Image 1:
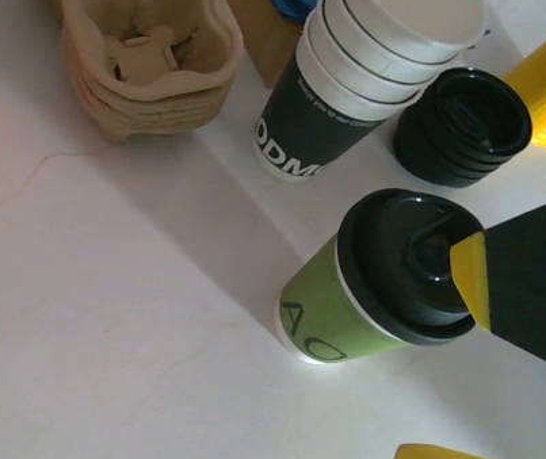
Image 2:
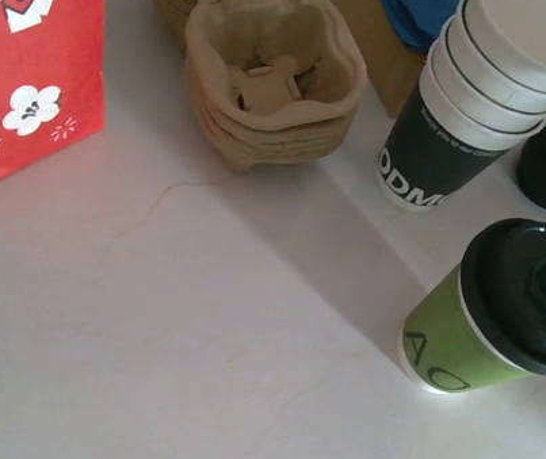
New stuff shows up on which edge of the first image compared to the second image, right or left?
right
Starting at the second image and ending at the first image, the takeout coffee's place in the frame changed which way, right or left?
left
